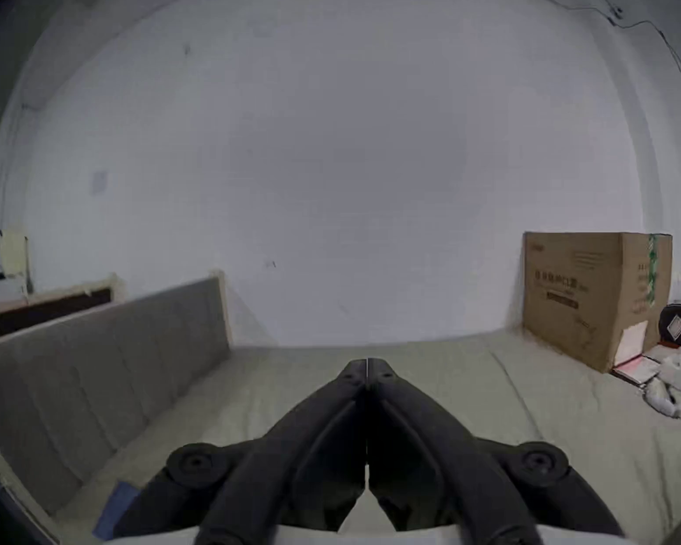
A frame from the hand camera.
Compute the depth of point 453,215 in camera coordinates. 104.1 cm
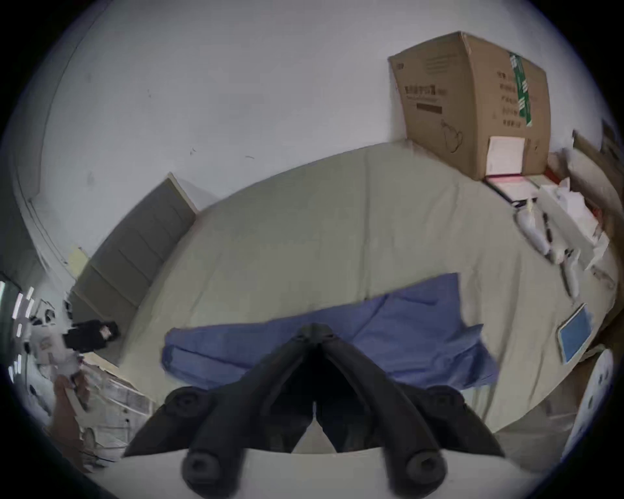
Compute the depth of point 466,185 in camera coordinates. 42.2 cm
